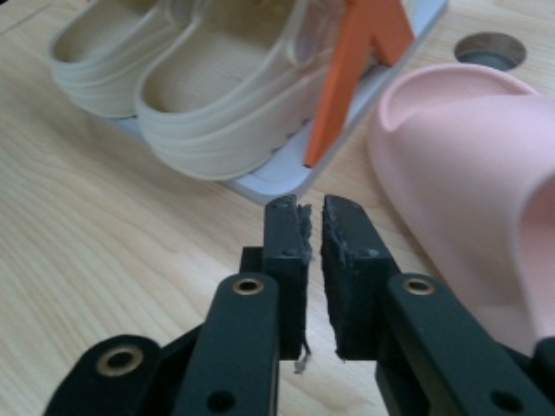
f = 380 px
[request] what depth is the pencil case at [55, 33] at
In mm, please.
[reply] I don't see the pencil case anywhere in the frame.
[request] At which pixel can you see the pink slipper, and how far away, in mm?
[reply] [521, 189], 131 mm
